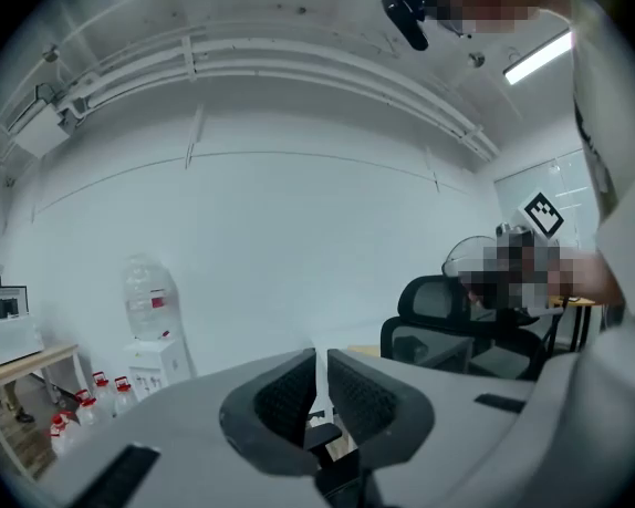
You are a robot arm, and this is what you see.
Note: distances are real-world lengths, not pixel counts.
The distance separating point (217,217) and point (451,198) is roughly 107.6 inches.
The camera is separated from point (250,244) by 45.9 inches.
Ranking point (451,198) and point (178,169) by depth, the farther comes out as point (451,198).
